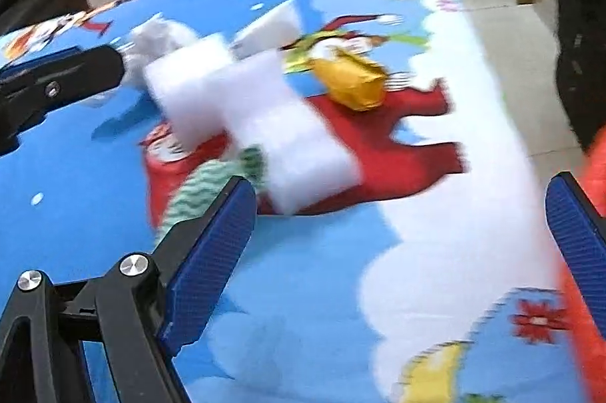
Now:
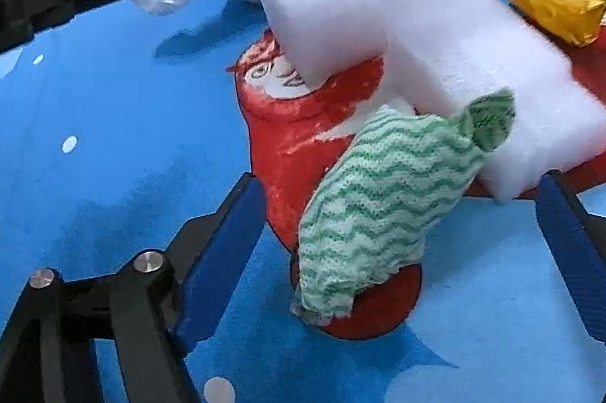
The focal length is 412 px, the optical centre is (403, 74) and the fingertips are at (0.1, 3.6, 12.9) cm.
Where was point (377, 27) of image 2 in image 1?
[216, 113]
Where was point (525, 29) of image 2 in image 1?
[301, 105]
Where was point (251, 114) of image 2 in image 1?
[151, 172]
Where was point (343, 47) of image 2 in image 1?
[202, 126]
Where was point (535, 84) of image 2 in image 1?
[295, 141]
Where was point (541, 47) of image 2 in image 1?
[307, 117]
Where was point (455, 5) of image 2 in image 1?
[256, 94]
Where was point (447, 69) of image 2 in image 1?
[247, 136]
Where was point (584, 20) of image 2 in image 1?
[359, 92]
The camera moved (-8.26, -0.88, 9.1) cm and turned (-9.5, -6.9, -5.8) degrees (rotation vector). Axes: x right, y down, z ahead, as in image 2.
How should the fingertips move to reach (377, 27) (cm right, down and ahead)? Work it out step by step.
Same point in image 1: (216, 113)
Lens distortion: too large to triangulate
Estimated depth ≈ 19.3 cm
Right of the camera = (x - centre x) * depth / focal length = (377 - 403) * 19.3 / 412 = -1.2 cm
Down from the camera = (y - centre y) * depth / focal length = (27 - 74) * 19.3 / 412 = -2.2 cm
From the fingertips = (right, down, depth) - fingertips = (-1.2, -2.2, 19.3) - (0.1, 3.6, 12.9) = (-1.3, -5.8, 6.4) cm
Between the fingers? no
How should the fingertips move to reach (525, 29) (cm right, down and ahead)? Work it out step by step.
Same point in image 1: (301, 105)
Lens distortion: small
Without the rotation = (301, 105) rotated by (9.5, 6.9, 5.8) degrees = (353, 29)
Shift in x = 353 - 525 = -172 px
Pixels from centre = 353 - 403 = -50 px
Depth = (focal length * move right - pixels from centre * move ahead) / shift = (412 * (-8.26) - (-50) * 9.1) / (-172) = (-3403.12 - (-455)) / (-172) = -2948.12 / (-172) = 17.1 cm
Right of the camera ≈ 5.3 cm
Down from the camera ≈ -1.9 cm
From the fingertips = (right, down, depth) - fingertips = (5.3, -1.9, 17.1) - (0.1, 3.6, 12.9) = (5.2, -5.5, 4.2) cm
Between the fingers? no
